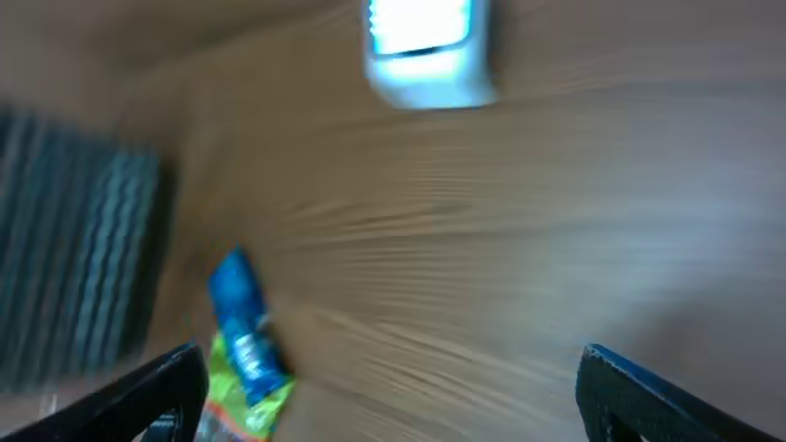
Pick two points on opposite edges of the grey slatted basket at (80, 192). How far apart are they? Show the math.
True span: about 33.8 cm
Edge pixels: (81, 134), (81, 372)
Apparent span = 372 - 134 = 238 px
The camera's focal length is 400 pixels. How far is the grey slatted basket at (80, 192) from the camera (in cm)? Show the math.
Depth = focal length * true span / apparent span = 400 * 33.8 / 238 = 56.8 cm
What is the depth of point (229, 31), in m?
0.633
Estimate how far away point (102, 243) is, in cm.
56.8
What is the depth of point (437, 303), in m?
0.361
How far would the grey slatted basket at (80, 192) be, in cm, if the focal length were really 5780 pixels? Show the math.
Depth = focal length * true span / apparent span = 5780 * 33.8 / 238 = 820.9 cm
